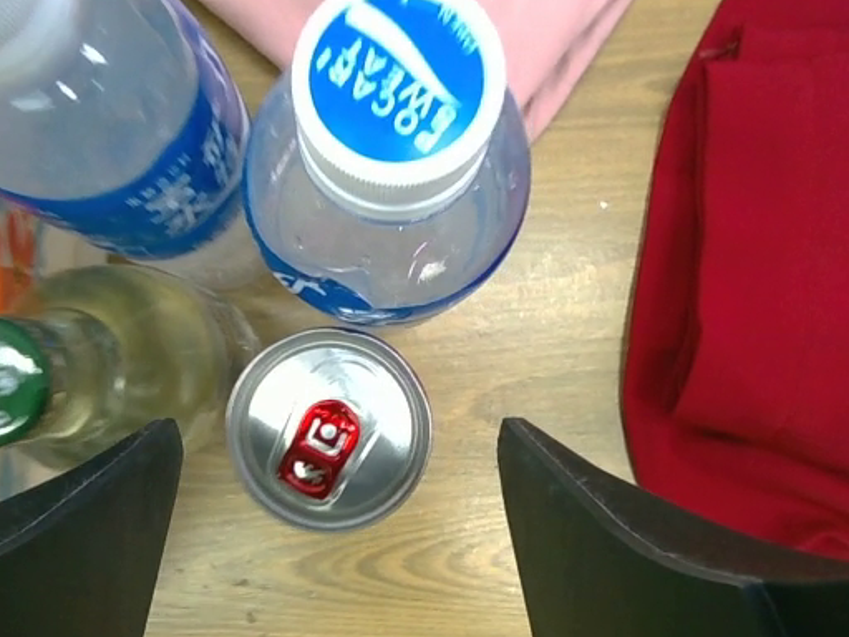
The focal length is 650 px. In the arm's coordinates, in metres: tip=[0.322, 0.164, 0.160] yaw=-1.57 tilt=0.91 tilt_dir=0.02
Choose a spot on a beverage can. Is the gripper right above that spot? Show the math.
Beverage can: pixel (330, 412)
Where the gripper would land: (339, 431)
Gap right in the picture ≈ -0.003 m
Gap up in the picture ≈ 0.005 m
Picture right, in the arm's axes = (cos(yaw), sin(yaw)) = (cos(-1.57), sin(-1.57)) = (0.001, -1.000)
Picture up, in the arm's axes = (-sin(yaw), cos(yaw)) = (1.000, 0.001)
Move = gap right * picture right + gap up * picture up = -0.003 * (0.001, -1.000) + 0.005 * (1.000, 0.001) = (0.005, 0.003) m
New position = tip + move = (0.322, 0.164) + (0.005, 0.003) = (0.327, 0.167) m
Length of the move = sqrt(0.005^2 + 0.003^2) = 0.006 m
Lined up (within 0.02 m)? 0.006 < 0.02, so yes
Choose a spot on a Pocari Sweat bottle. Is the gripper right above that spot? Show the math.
Pocari Sweat bottle: pixel (388, 168)
Where the gripper would land: (339, 431)
Gap right in the picture ≈ 0.012 m
Gap up in the picture ≈ 0.042 m
Picture right, in the arm's axes = (cos(yaw), sin(yaw)) = (cos(-1.57), sin(-1.57)) = (0.001, -1.000)
Picture up, in the arm's axes = (-sin(yaw), cos(yaw)) = (1.000, 0.001)
Move = gap right * picture right + gap up * picture up = 0.012 * (0.001, -1.000) + 0.042 * (1.000, 0.001) = (0.042, -0.012) m
New position = tip + move = (0.322, 0.164) + (0.042, -0.012) = (0.364, 0.152) m
Length of the move = sqrt(0.042^2 + (-0.012)^2) = 0.044 m
Lined up (within 0.02 m)? 0.044 >= 0.02, so no
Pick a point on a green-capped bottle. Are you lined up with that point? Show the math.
Green-capped bottle: pixel (105, 350)
Where the gripper would land: (339, 431)
Gap right in the picture ≈ -0.056 m
Gap up in the picture ≈ 0.021 m
Picture right, in the arm's axes = (cos(yaw), sin(yaw)) = (cos(-1.57), sin(-1.57)) = (0.001, -1.000)
Picture up, in the arm's axes = (-sin(yaw), cos(yaw)) = (1.000, 0.001)
Move = gap right * picture right + gap up * picture up = -0.056 * (0.001, -1.000) + 0.021 * (1.000, 0.001) = (0.021, 0.056) m
New position = tip + move = (0.322, 0.164) + (0.021, 0.056) = (0.343, 0.220) m
Length of the move = sqrt(0.021^2 + 0.056^2) = 0.060 m
Lined up (within 0.02 m)? 0.060 >= 0.02, so no
